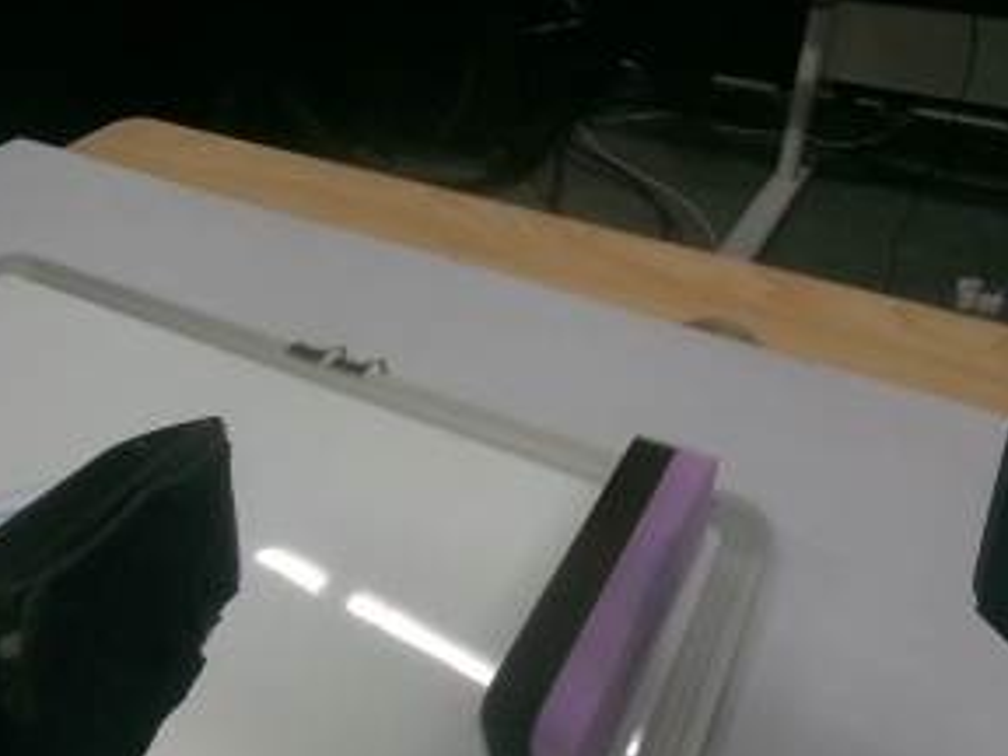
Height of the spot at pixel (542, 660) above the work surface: 0.06 meters.
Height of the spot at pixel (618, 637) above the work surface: 0.06 meters.
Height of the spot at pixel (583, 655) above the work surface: 0.06 meters.
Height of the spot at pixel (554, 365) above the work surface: 0.00 meters.
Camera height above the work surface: 0.25 meters.
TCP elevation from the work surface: 0.16 meters.
